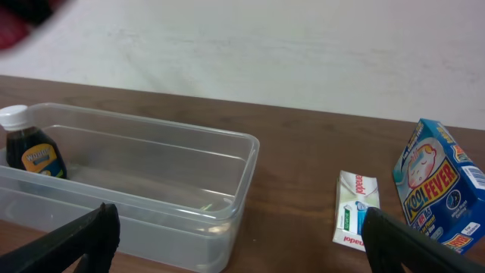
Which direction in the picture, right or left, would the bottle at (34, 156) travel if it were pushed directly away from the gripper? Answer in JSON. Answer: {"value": "left"}
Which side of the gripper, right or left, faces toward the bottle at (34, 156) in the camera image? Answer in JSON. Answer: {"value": "left"}
